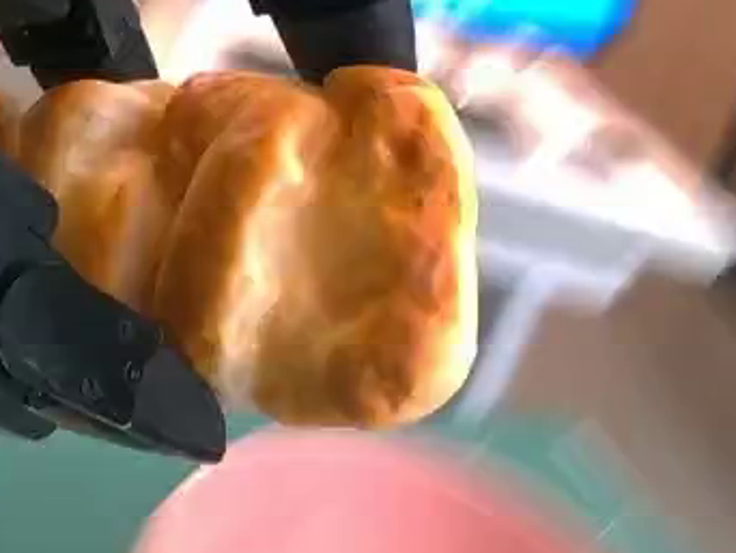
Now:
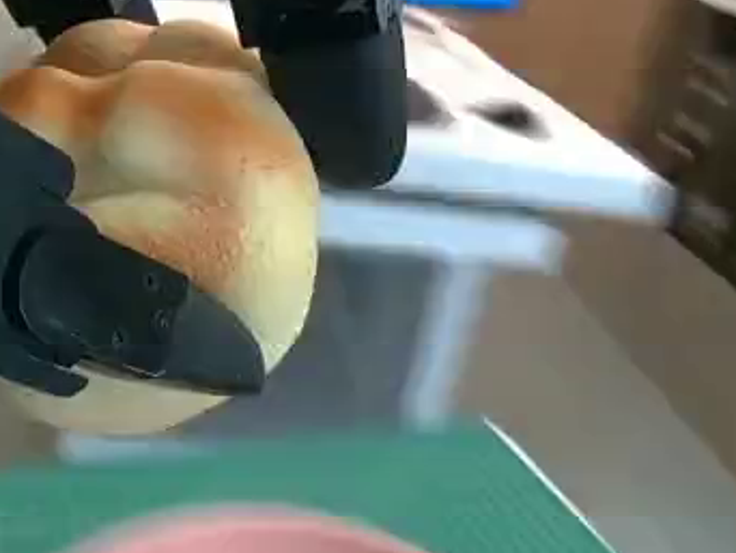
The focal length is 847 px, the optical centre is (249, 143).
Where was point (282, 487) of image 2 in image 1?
hidden
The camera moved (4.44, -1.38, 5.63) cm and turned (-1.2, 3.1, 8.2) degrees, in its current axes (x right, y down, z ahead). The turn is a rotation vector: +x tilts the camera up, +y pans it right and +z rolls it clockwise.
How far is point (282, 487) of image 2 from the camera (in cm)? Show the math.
In image 1: hidden, so can't triangulate
Depth ≈ 46.9 cm
